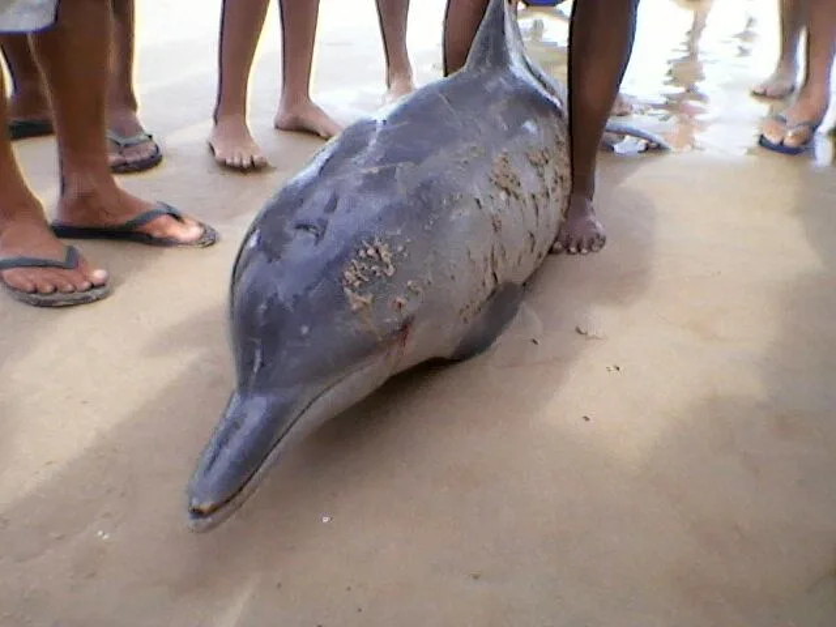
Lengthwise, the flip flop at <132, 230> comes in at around 0.9 ft.
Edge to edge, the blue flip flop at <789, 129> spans 0.3 ft.
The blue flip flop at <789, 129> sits 8.5 ft from the camera.
